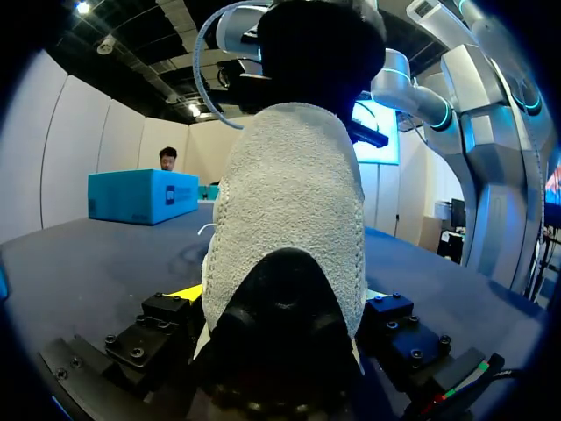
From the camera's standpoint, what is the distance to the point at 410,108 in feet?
1.198

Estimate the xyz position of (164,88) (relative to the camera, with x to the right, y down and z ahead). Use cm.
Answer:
(-277.1, -306.4, 304.8)

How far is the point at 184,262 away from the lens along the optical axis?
0.218 meters

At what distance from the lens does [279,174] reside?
71mm

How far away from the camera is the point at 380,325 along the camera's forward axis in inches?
2.24

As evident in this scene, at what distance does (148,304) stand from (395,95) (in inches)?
22.92

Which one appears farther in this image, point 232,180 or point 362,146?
point 362,146

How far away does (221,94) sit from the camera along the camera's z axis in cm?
11.3

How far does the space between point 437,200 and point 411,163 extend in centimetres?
73.7

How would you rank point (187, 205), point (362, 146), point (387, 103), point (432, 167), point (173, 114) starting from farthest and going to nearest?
point (173, 114), point (432, 167), point (362, 146), point (187, 205), point (387, 103)

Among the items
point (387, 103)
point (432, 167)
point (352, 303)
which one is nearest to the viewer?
point (352, 303)

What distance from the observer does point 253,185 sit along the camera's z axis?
7.0 centimetres

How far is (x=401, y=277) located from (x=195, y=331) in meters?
0.247

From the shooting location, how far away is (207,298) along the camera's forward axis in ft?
0.207

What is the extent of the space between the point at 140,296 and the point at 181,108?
541.5 cm

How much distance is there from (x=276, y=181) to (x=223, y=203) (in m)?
0.022

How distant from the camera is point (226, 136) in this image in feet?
7.904

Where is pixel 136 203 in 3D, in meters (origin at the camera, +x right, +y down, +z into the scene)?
(-0.366, -0.031, 0.372)

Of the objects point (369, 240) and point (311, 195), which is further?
point (369, 240)

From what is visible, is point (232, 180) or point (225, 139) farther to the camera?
point (225, 139)

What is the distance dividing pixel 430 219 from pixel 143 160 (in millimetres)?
4352

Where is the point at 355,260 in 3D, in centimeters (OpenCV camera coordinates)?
(3.0, 1.7, 6.6)

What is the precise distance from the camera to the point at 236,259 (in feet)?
0.207
